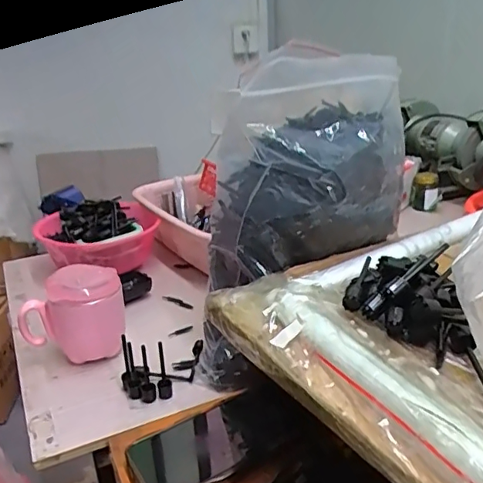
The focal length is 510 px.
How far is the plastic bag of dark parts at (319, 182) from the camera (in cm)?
52.2
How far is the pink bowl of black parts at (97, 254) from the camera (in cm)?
80.0
